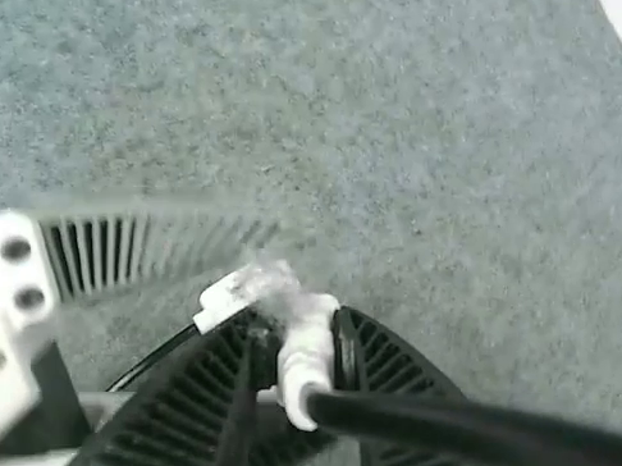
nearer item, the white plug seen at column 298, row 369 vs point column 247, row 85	white plug seen at column 298, row 369
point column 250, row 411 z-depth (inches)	4.3
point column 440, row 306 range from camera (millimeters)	336
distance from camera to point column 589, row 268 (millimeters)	352
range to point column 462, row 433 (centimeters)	6.3
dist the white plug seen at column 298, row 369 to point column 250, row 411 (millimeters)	12
